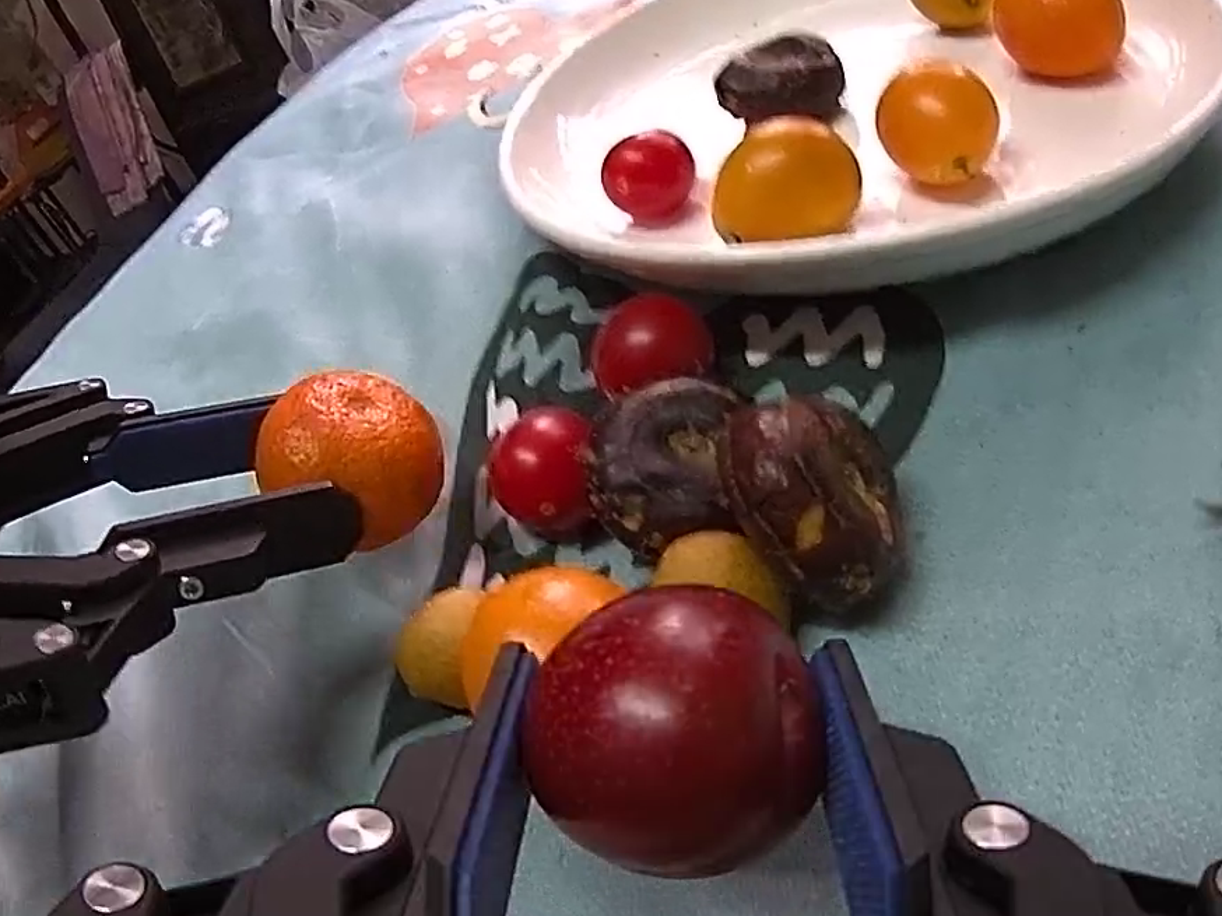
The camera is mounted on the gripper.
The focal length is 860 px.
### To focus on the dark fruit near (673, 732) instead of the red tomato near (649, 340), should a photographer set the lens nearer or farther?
Nearer

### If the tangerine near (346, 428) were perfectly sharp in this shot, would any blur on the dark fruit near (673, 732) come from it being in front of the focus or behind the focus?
In front of the focus

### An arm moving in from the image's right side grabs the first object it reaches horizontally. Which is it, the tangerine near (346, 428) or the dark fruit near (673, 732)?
The dark fruit

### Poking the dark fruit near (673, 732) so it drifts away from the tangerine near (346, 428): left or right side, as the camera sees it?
Left

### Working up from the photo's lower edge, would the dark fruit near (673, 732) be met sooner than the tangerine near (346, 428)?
Yes

